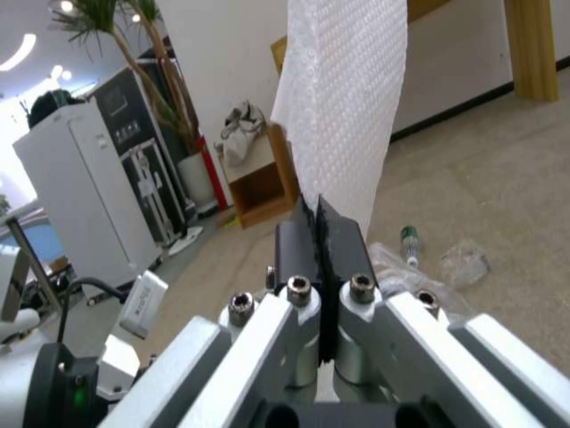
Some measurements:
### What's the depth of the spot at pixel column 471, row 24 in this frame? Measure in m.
1.90 m.

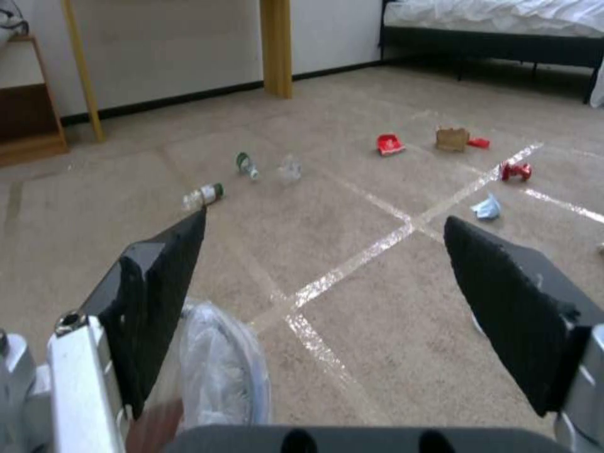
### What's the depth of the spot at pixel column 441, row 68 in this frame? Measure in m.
3.39 m.

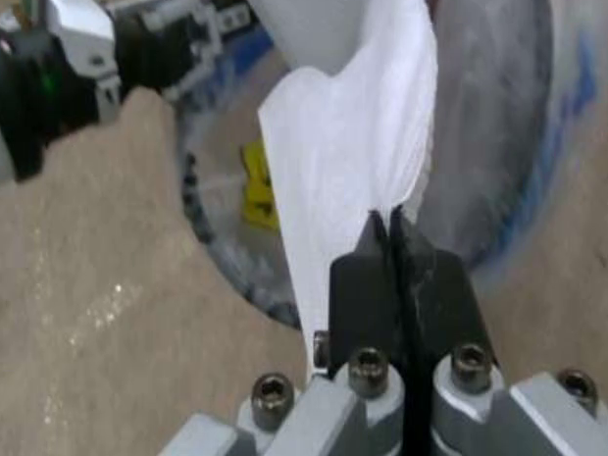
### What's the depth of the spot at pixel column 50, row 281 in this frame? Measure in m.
0.82 m.

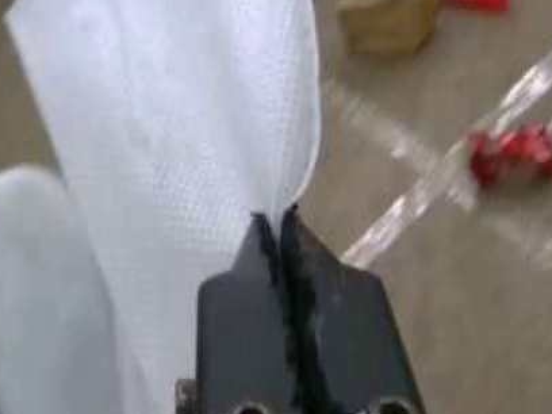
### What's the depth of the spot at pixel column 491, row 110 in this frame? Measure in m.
1.04 m.

